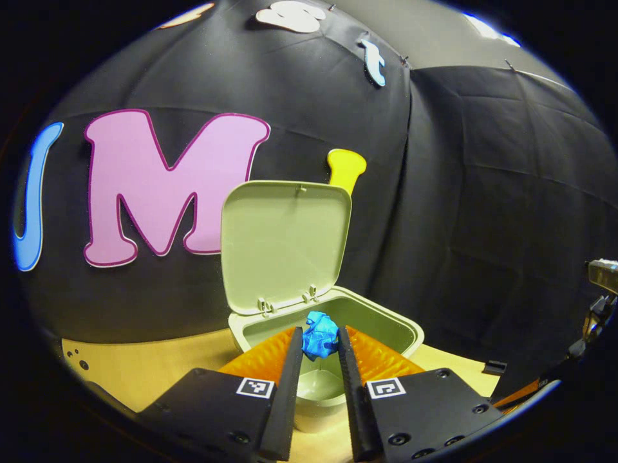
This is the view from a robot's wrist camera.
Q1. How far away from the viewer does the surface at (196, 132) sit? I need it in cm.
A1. 28.5 centimetres

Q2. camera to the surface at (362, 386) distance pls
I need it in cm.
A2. 5.9 centimetres

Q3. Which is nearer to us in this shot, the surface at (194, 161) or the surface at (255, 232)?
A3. the surface at (255, 232)

